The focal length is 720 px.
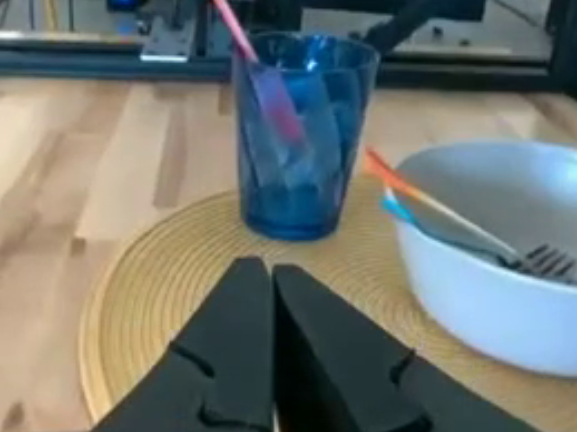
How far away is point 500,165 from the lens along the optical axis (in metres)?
0.44

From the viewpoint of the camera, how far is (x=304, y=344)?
0.08m

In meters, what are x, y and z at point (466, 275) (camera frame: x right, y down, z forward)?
(0.075, 0.024, 0.320)

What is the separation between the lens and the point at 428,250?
33.2 cm

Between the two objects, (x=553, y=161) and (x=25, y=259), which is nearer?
(x=25, y=259)

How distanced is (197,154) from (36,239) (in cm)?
13.0

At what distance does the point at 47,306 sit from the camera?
317 mm

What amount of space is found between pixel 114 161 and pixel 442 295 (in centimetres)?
21.2

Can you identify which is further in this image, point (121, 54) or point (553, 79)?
point (553, 79)

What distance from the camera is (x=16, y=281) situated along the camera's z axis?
0.33 meters

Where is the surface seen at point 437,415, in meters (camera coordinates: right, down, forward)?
(0.013, 0.017, 0.065)

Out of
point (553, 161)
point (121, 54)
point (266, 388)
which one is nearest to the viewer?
point (266, 388)

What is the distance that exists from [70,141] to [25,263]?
0.13m

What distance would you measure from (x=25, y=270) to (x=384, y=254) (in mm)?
190

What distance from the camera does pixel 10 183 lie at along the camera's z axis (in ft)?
1.30

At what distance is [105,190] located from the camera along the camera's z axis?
40.3 cm

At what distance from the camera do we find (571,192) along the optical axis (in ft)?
1.44
